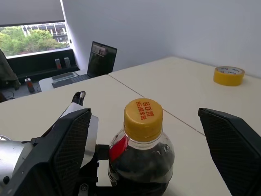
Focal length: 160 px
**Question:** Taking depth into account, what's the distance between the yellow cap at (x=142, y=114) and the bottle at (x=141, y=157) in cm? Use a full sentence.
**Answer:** The distance separating the yellow cap at (x=142, y=114) and the bottle at (x=141, y=157) is roughly 3.8 centimeters.

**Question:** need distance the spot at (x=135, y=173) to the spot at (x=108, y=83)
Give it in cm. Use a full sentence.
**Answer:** Going straight from the spot at (x=135, y=173) to the spot at (x=108, y=83) covers 47.7 centimeters.

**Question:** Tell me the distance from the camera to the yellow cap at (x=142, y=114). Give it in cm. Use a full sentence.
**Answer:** The distance from the camera to the yellow cap at (x=142, y=114) is 10.9 centimeters.

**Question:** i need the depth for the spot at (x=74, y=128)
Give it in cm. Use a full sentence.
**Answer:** In camera coordinates, the spot at (x=74, y=128) has a depth of 7.6 centimeters.

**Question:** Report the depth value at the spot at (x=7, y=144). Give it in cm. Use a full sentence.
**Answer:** The depth at the spot at (x=7, y=144) is 13.8 centimeters.

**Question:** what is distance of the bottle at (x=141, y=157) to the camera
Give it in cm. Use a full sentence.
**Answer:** The z-distance from the camera to the bottle at (x=141, y=157) is 12.4 centimeters.

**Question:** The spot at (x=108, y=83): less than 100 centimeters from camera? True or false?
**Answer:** true

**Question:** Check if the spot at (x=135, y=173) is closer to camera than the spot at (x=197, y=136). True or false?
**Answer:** true

